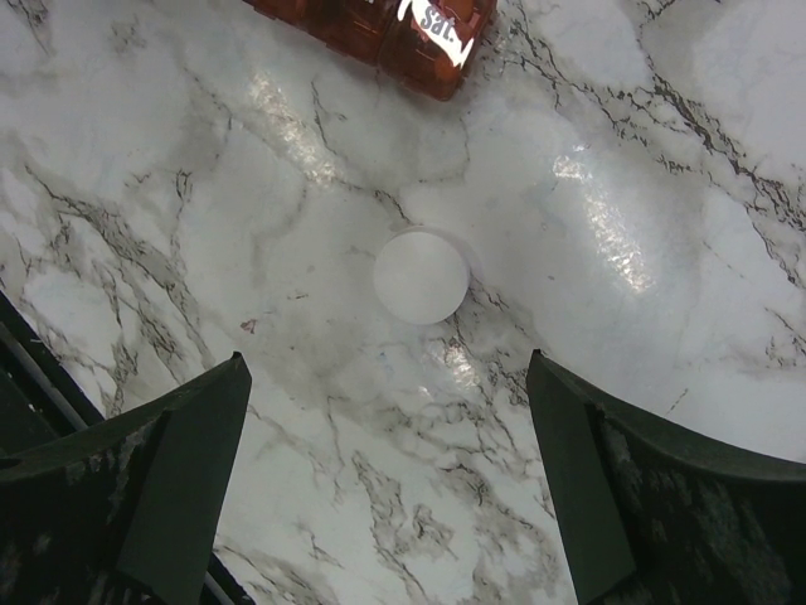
* **end effector to the white cap axial:** 5.8 centimetres.
* **jaw tip to the bottle at pixel x=423, y=43 distance:** 10.6 centimetres.
